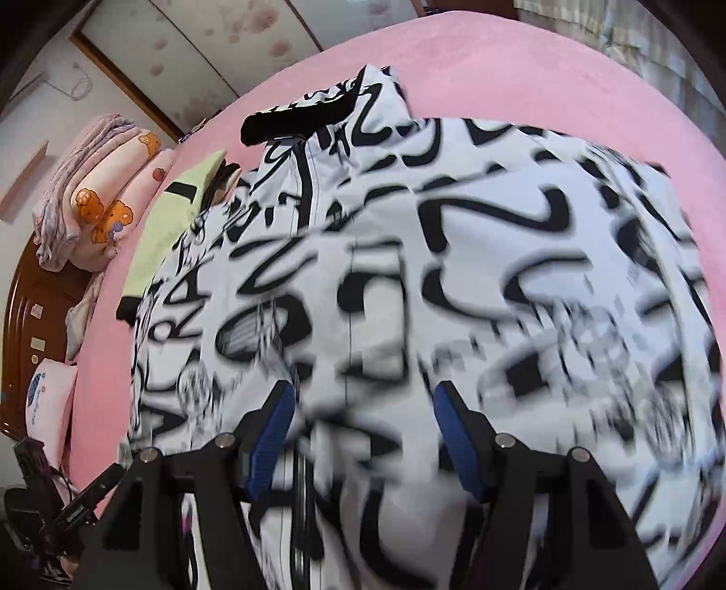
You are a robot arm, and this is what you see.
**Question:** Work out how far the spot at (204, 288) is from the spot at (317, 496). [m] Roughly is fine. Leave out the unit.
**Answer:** 0.24

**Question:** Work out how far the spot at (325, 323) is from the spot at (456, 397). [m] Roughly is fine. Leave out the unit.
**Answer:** 0.11

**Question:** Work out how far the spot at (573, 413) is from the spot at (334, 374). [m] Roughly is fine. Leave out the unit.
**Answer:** 0.14

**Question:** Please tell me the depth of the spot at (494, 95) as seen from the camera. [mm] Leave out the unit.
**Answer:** 237

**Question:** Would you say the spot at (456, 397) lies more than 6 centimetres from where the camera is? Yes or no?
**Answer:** yes

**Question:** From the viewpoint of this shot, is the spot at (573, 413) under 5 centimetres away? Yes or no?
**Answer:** no

